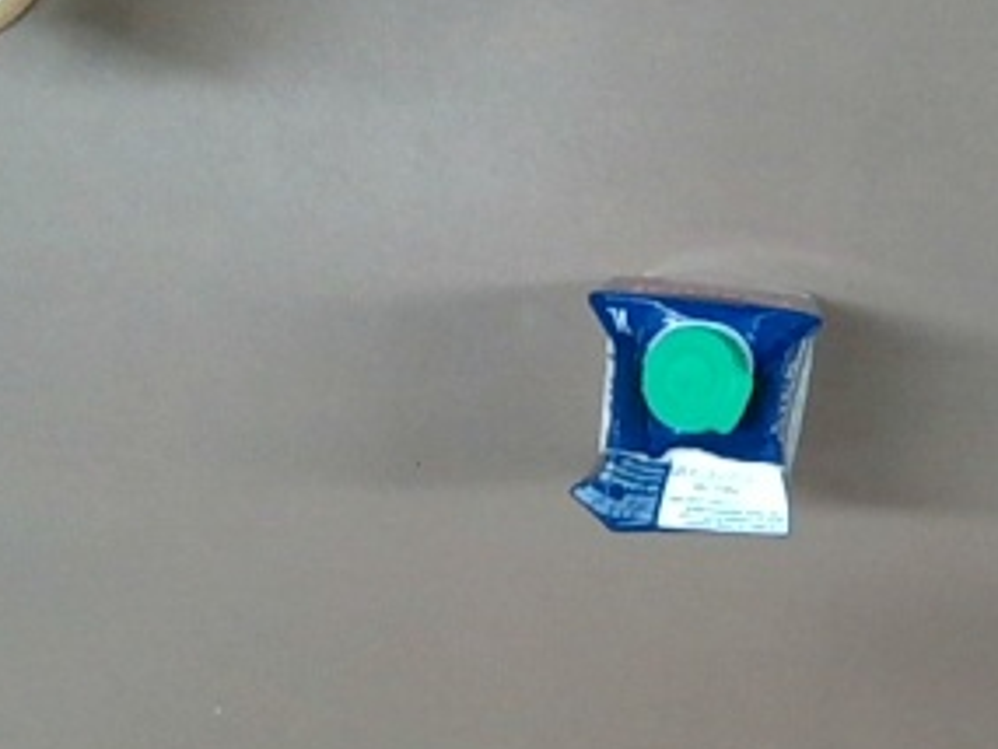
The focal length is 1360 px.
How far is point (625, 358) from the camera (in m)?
0.407
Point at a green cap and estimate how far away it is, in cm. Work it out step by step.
Pixel: (698, 372)
Endpoints: (642, 378), (754, 378)
Span in pixels = 754 - 642 = 112 px
Physical span ≈ 3.3 cm
Distance from the camera = focal length · physical span / span in pixels = 1360 · 3.3 / 112 = 40.1 cm
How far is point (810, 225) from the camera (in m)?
0.586
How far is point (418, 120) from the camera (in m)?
0.592
